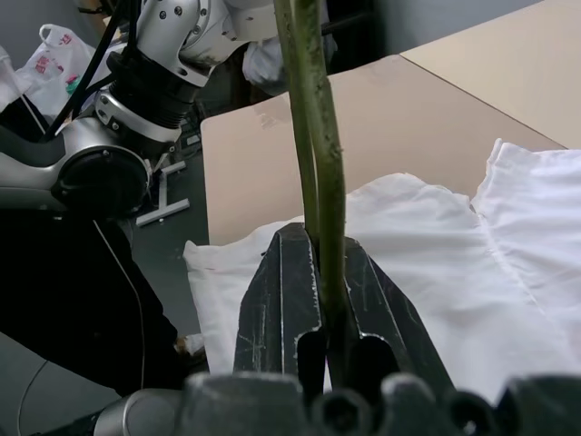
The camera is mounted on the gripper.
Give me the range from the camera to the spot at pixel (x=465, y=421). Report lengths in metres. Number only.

0.049

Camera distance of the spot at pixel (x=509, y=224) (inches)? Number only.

11.9

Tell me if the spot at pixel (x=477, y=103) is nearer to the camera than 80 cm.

Yes

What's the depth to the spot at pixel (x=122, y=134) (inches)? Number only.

10.7

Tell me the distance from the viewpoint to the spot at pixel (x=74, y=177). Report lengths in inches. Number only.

10.3

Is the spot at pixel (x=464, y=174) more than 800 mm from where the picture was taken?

No

